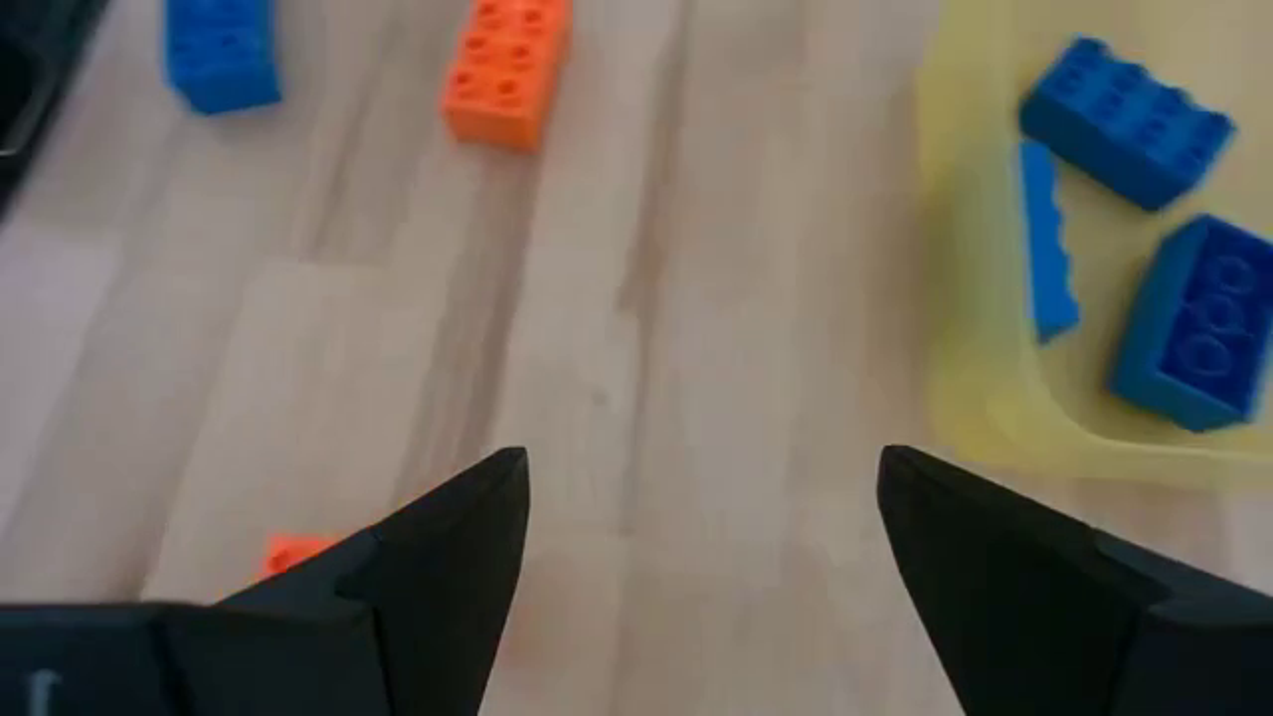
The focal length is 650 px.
What distance is the blue block located at [1116, 122] from the camera at? In centimeters, please. Roughly is fine.
=> 22
How long is the blue block located at [1116, 122] from one end to the other? In centimeters, please. Roughly is fine.
=> 6
Estimate the distance that separates the blue block located at [1116, 122] and the yellow bin located at [1027, 414]. In centimeters, please. Roughly is fine.
=> 14
